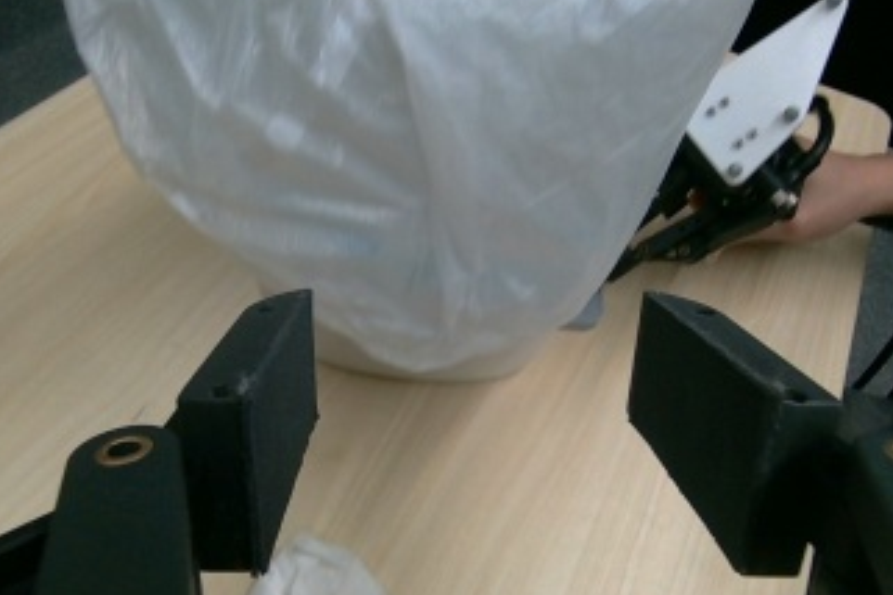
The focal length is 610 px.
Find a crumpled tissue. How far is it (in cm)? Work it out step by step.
Position in the image: (312, 588)
Edge pixels: (254, 583), (382, 583)
Size in the image = 382 - 254 = 128 px
Physical size ≈ 6.1 cm
Distance = focal length · physical size / size in the image = 610 · 6.1 / 128 = 29.1 cm
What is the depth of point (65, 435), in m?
0.32
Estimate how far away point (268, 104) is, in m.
0.17
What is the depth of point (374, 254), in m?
0.20
